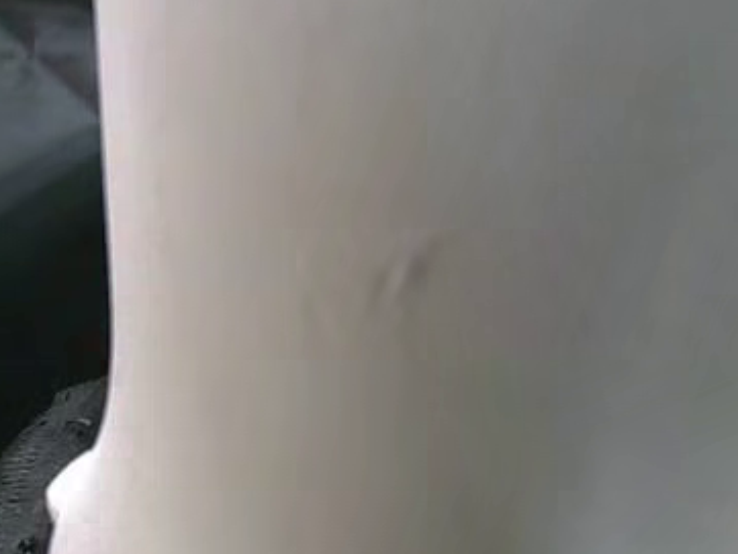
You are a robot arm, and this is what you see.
the leg at pixel <458, 328> camera range = 56 mm
estimated depth of the surface at <39, 430> = 78 mm
depth of the surface at <160, 176> = 65 mm
camera depth of the surface at <334, 293> = 57 mm
the surface at <13, 510> distance to camera = 65 mm
estimated 3D distance, the leg at pixel <458, 328> to the surface at <160, 176> = 27 mm
direct distance the surface at <187, 354>–the surface at <39, 430> = 25 mm
the surface at <187, 354> range from camera = 63 mm
